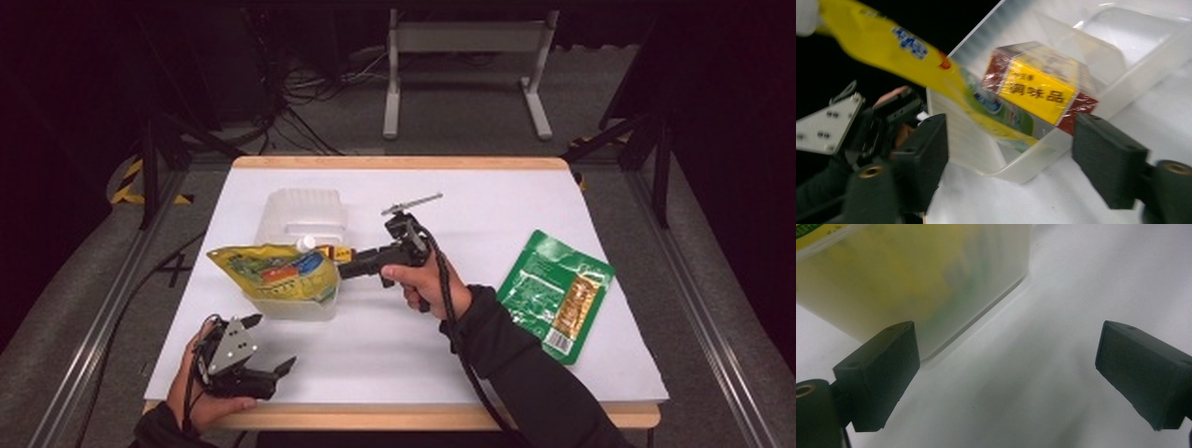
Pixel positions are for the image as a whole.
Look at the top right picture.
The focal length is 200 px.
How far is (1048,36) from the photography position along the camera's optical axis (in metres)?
0.237

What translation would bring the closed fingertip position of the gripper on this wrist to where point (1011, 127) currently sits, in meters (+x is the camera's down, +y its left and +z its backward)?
(0.002, -0.004, -0.032)

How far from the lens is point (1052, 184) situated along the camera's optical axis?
7.00 inches

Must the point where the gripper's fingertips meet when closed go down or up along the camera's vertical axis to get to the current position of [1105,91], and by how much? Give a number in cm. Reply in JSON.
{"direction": "up", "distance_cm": 2.2}

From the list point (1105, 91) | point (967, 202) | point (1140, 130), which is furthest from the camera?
point (967, 202)

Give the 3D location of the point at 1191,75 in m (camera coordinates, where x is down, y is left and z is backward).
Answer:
(-0.029, -0.152, -0.154)

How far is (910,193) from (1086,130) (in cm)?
7.1

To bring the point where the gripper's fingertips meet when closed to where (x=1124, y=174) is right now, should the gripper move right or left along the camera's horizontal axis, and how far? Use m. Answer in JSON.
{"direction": "right", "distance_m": 0.034}

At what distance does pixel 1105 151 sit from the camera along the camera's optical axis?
7.2cm

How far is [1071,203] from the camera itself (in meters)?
0.161

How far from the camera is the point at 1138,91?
158 mm

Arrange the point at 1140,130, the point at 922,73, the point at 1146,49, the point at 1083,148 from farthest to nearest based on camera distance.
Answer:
the point at 1146,49 → the point at 1140,130 → the point at 922,73 → the point at 1083,148

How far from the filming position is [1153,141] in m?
0.147

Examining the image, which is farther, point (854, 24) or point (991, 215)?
point (991, 215)

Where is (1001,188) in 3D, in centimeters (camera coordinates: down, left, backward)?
(7.9, -0.8, -20.8)

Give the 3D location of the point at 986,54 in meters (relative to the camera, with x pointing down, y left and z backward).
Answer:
(-0.069, 0.008, -0.242)

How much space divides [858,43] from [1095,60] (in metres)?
0.181

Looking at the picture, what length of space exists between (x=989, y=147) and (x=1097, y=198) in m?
0.119

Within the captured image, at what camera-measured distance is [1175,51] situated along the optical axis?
139mm

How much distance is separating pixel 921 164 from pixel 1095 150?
64 mm

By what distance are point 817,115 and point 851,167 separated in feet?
0.248

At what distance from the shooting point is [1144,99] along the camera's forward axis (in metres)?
0.166

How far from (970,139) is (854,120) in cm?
13.2

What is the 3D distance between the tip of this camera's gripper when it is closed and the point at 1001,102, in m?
0.041

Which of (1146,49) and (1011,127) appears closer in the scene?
(1011,127)

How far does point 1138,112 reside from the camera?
0.538ft

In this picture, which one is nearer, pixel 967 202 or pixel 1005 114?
pixel 1005 114
